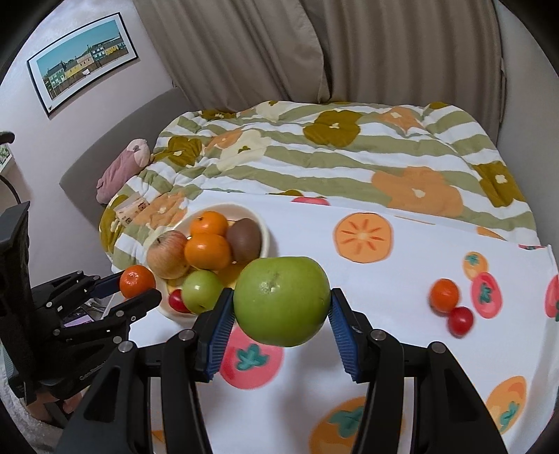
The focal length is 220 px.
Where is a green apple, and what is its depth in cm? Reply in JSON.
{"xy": [282, 295], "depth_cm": 9.6}
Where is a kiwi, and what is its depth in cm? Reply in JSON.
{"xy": [243, 237], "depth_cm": 27.1}
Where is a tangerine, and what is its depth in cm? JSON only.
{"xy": [206, 251], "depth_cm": 24.0}
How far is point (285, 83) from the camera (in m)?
0.996
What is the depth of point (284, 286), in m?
0.097
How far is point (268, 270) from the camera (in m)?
0.104
